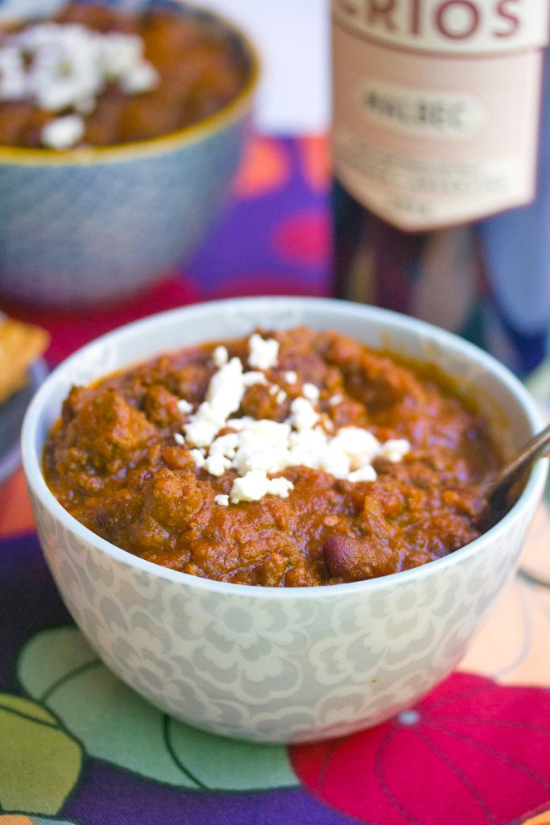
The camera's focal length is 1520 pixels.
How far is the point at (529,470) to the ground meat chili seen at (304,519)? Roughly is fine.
About 6 cm.

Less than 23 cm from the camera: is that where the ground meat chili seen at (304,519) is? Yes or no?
No.

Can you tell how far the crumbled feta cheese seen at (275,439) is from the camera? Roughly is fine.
About 40 cm.

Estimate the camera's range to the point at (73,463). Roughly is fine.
About 41 cm.

